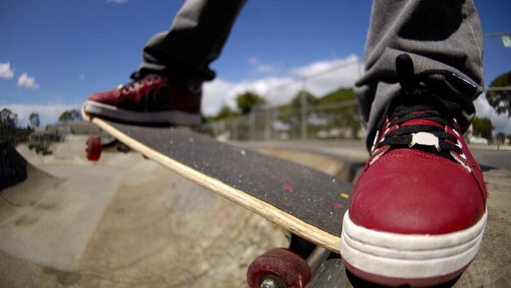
> Depth check: which is nearer the camera, the white rubber sole at 409,251 or the red sneaker at 149,102?
white rubber sole
> Depth check: which is nearer the camera, the surface at 381,235 or the sneaker sole at 142,116?
surface at 381,235
> Depth check: which is nearer the camera, the surface at 432,192 or the skateboard deck?
surface at 432,192
> Depth check: which is nearer the camera, the sneaker toe cap at 417,196 or the surface at 466,8?
sneaker toe cap at 417,196
> How far into the scene is the surface at 207,39, counting from the camera? [cm] Number only.
74.7
> Q: distance between the skateboard deck at 246,177 and the red sneaker at 149,102? [cm] Number only.
34.1
> Please determine how far apart the sneaker toe cap at 417,196 and the sneaker sole at 142,116 are. [cm] Number only.
59.6
